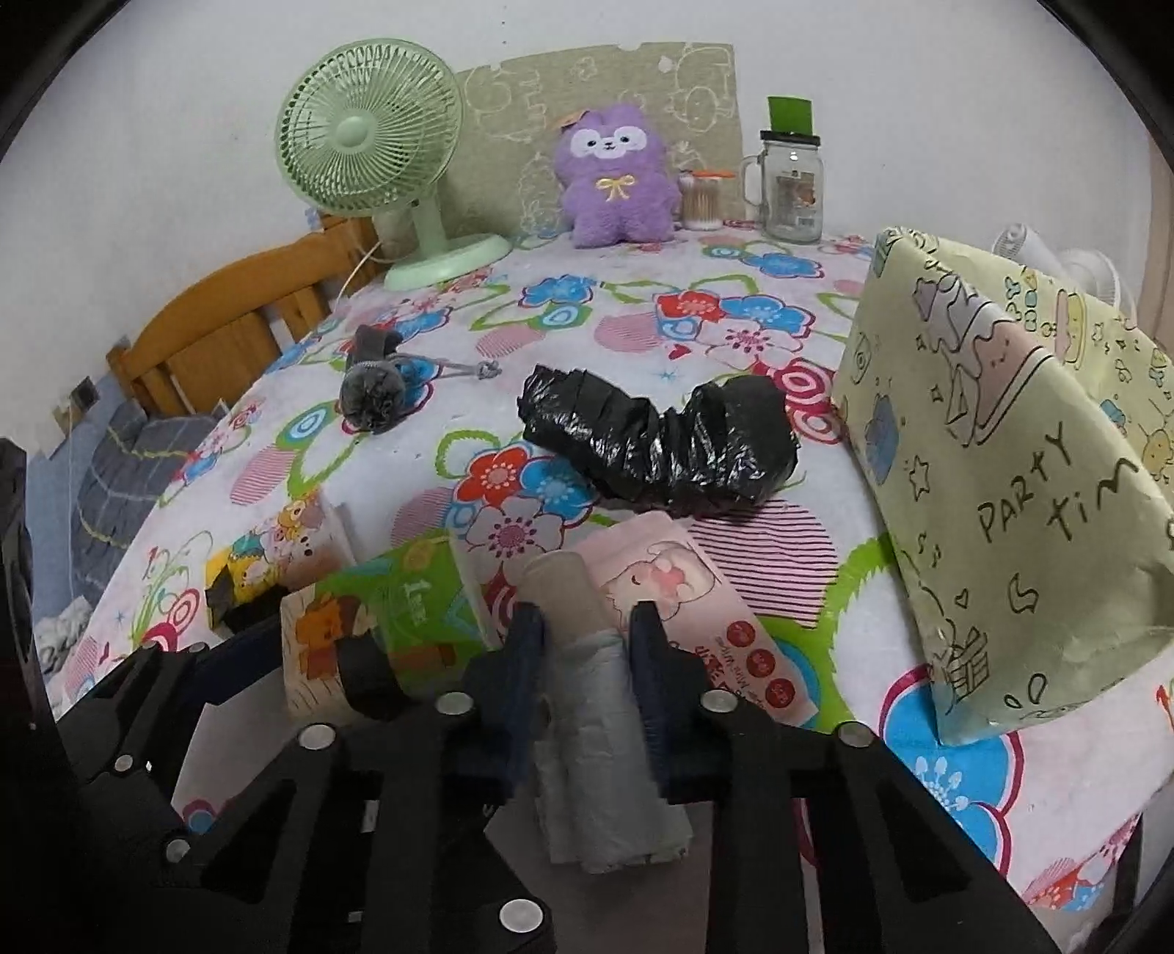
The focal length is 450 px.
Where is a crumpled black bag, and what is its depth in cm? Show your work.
Pixel: (661, 441)
Edges: (524, 436), (798, 449)
Size in pixels = √((798 − 524)² + (449 − 436)²) = 274 px
Physical size ≈ 10.2 cm
Depth = focal length × physical size ÷ size in pixels = 450 × 10.2 ÷ 274 = 16.8 cm
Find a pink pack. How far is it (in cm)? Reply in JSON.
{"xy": [690, 595], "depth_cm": 13.5}
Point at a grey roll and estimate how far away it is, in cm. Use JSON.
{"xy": [595, 705], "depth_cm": 10.5}
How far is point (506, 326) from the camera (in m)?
0.32
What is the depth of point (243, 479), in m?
0.24
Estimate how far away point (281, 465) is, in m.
0.25
